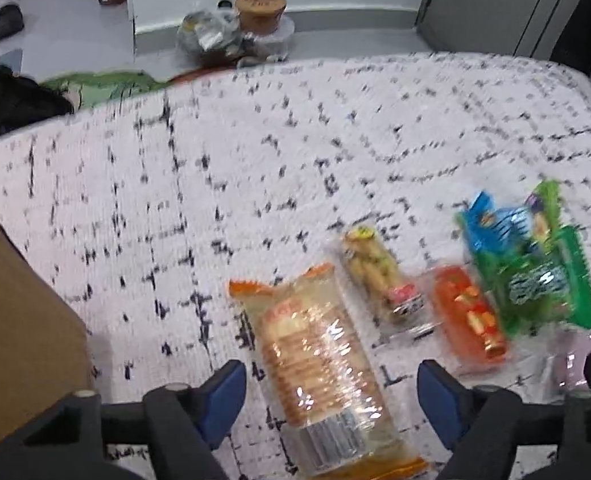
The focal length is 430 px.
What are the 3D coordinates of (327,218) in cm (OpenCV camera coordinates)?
(1.7, -1.2, 22.8)

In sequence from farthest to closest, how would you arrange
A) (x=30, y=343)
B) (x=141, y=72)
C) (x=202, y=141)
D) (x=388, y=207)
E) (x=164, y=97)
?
(x=141, y=72) → (x=164, y=97) → (x=202, y=141) → (x=388, y=207) → (x=30, y=343)

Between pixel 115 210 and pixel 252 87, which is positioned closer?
pixel 115 210

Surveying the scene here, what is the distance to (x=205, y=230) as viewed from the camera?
0.728 ft

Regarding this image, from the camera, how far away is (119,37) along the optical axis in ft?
3.841

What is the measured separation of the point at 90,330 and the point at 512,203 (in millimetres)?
247

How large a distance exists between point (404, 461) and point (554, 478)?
111 millimetres

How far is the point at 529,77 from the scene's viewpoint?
31.7cm

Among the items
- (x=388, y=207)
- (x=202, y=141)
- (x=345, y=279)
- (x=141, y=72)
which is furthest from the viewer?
(x=141, y=72)

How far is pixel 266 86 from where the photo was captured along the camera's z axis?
292mm

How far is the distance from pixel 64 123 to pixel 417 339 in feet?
0.895

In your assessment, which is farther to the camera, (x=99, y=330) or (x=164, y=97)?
(x=164, y=97)

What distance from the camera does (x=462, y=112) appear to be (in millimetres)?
276

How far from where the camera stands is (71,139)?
0.833 feet

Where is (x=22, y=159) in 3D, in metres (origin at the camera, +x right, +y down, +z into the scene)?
(-0.190, -0.058, 0.246)

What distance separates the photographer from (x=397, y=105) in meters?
0.278

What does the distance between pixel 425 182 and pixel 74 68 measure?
48.60 inches

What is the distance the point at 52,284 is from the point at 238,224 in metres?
0.111

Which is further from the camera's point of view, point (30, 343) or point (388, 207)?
point (388, 207)

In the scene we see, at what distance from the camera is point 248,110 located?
0.275 metres

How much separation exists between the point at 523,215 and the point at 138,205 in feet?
0.701

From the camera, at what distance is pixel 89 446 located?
6.6cm

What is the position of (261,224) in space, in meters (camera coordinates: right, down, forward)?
(-0.018, -0.008, 0.226)
